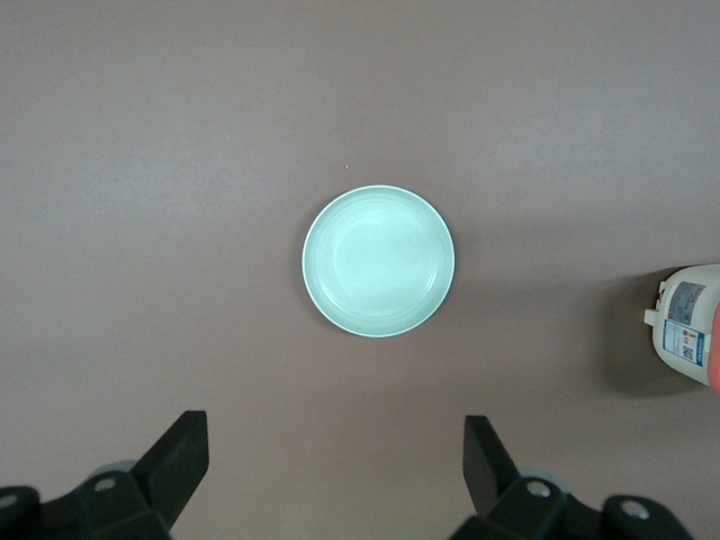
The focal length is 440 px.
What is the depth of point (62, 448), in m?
0.58
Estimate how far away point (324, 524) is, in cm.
60.1
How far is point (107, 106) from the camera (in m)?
0.51
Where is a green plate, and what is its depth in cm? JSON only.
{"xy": [378, 253], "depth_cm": 54.5}
